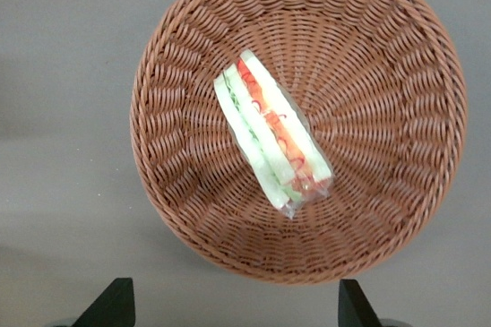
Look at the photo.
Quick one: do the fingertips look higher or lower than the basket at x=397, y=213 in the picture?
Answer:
lower
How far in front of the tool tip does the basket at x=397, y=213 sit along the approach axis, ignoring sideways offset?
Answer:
16.8 centimetres
